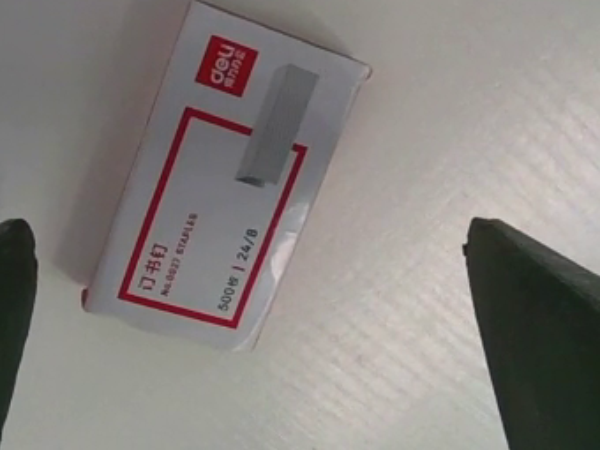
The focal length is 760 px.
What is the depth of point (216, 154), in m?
0.15
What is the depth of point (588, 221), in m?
0.19
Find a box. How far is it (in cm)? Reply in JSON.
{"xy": [256, 89], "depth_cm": 15.3}
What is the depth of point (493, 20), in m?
0.17
